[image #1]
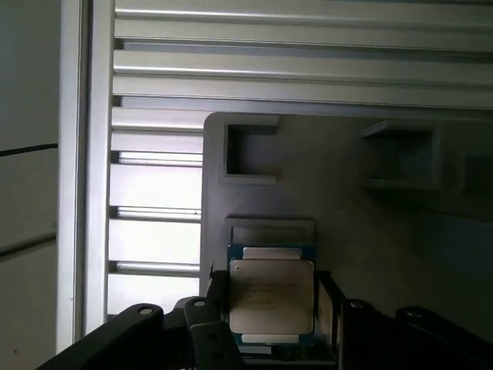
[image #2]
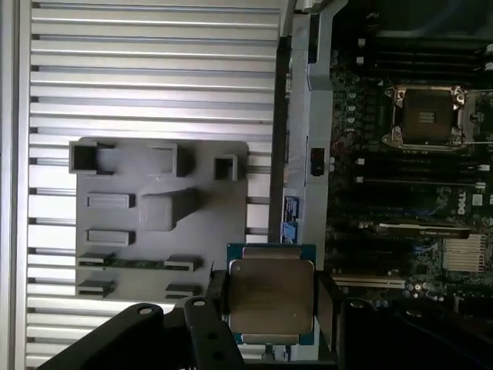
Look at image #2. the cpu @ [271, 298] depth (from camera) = 6 in.
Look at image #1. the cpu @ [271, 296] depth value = 6 in.
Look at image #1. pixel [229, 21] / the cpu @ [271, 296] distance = 7 in.
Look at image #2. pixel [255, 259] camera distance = 6 in.
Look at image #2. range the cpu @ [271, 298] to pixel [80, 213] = 13 in.
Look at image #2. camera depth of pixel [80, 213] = 15 in.
